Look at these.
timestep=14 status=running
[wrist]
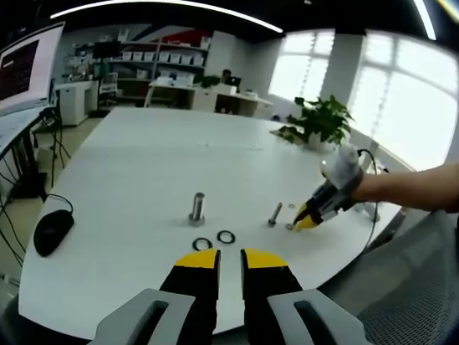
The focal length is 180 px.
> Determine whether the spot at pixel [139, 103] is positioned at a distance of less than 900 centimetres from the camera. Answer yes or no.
Yes.
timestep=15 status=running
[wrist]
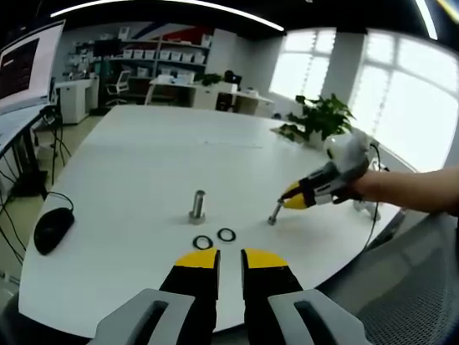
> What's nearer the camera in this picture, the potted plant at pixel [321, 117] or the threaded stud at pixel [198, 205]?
The threaded stud, it seems.
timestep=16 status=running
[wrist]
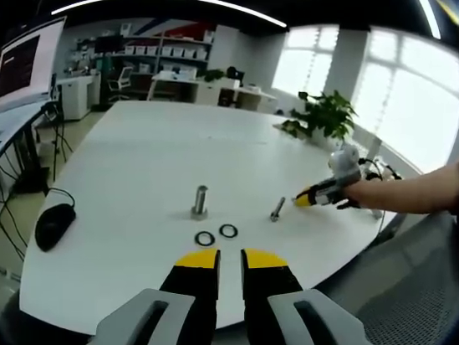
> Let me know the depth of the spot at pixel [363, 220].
Approximately 43.2 centimetres.
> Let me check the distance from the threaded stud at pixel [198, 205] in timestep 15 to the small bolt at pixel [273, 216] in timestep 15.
Just about 16.3 centimetres.
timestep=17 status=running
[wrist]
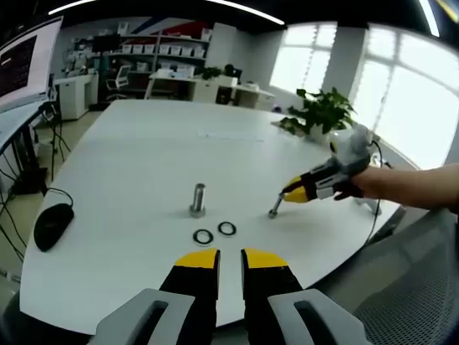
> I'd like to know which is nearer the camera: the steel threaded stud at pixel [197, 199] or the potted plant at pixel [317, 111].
It's the steel threaded stud.
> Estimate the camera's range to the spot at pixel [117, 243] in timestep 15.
Estimated at 23.8 centimetres.
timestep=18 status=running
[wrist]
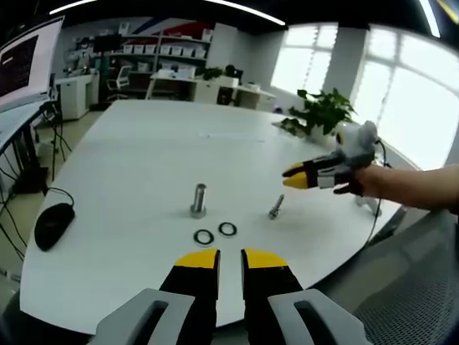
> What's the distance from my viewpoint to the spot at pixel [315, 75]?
Roughly 284.8 centimetres.
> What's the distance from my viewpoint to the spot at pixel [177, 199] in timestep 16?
The camera is 35.7 centimetres from the spot at pixel [177, 199] in timestep 16.
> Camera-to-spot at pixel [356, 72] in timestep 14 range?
Close to 195.8 centimetres.
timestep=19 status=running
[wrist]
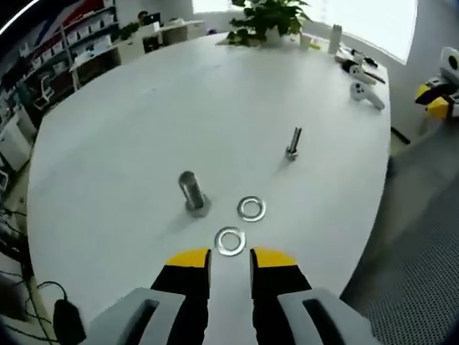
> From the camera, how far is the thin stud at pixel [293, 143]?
It's roughly 24.6 centimetres from the lens.
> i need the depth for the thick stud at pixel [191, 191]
About 17.9 centimetres.
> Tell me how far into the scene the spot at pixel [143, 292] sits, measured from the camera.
It's about 5.6 centimetres away.
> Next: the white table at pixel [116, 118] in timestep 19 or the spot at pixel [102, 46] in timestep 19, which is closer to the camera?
The closer one is the white table at pixel [116, 118] in timestep 19.
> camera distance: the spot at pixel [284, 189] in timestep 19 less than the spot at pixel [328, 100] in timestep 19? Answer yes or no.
Yes.
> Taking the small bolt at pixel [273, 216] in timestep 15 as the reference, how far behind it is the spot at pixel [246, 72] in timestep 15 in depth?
The spot at pixel [246, 72] in timestep 15 sits 498.7 centimetres further back.
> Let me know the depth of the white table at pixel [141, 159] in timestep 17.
Its depth is about 44.0 centimetres.
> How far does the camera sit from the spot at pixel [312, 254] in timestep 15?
That's 31.2 centimetres.
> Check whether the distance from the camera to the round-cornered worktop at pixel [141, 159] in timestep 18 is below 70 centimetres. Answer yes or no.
Yes.
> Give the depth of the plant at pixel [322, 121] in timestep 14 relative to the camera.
It's roughly 84.6 centimetres from the lens.
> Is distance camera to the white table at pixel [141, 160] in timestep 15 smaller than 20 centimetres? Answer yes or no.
No.
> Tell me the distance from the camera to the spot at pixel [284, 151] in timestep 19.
The camera is 28.0 centimetres from the spot at pixel [284, 151] in timestep 19.
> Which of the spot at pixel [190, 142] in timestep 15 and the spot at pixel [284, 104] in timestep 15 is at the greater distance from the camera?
The spot at pixel [284, 104] in timestep 15, by depth.
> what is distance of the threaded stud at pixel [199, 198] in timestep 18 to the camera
The threaded stud at pixel [199, 198] in timestep 18 sits about 31.0 centimetres away.
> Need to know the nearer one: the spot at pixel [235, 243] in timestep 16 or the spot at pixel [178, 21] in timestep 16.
The spot at pixel [235, 243] in timestep 16, I think.
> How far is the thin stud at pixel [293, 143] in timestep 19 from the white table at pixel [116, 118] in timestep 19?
Best guess: 40.6 centimetres.
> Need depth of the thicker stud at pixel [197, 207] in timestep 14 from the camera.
The thicker stud at pixel [197, 207] in timestep 14 sits about 31.0 centimetres away.
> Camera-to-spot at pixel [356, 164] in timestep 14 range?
I'd say 25.2 centimetres.
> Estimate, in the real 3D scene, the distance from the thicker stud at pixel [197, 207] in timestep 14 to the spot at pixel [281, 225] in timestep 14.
I get 19.5 centimetres.
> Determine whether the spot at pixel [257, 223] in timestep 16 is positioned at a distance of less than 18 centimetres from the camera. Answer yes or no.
No.
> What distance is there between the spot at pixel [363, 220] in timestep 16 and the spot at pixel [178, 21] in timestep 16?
Roughly 611.6 centimetres in a straight line.
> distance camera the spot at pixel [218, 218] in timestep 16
It's roughly 34.2 centimetres from the lens.
